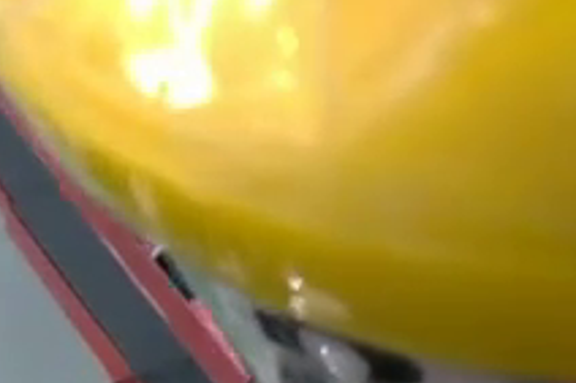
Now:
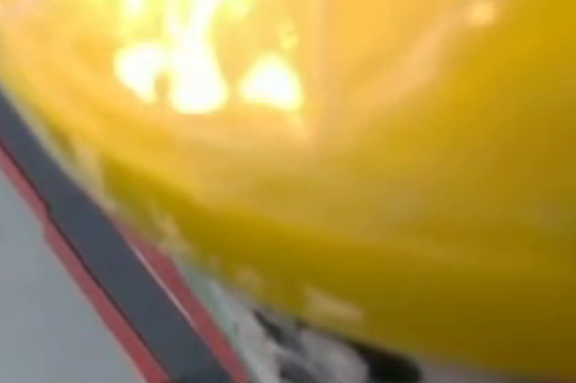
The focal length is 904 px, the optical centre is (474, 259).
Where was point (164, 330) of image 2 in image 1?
[129, 323]
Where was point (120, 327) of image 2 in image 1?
[85, 320]
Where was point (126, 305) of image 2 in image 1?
[91, 298]
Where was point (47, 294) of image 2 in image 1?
[9, 286]
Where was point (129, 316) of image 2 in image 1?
[93, 309]
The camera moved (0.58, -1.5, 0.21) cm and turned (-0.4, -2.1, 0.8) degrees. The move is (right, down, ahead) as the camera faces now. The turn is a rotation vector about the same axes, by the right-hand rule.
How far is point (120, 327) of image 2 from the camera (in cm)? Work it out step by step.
In image 1: (85, 320)
Lens distortion: small
Corrected for the turn = (85, 320) rotated by (0.4, 2.1, -0.8) degrees = (125, 318)
Shift in y = 318 - 327 = -9 px, too small to triangulate
Depth by eye ≈ 136.6 cm
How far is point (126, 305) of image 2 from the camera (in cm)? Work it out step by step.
In image 1: (91, 298)
Lens distortion: small
Corrected for the turn = (91, 298) rotated by (0.4, 2.1, -0.8) degrees = (130, 296)
Shift in y = 296 - 305 = -9 px, too small to triangulate
Depth by eye ≈ 137.0 cm
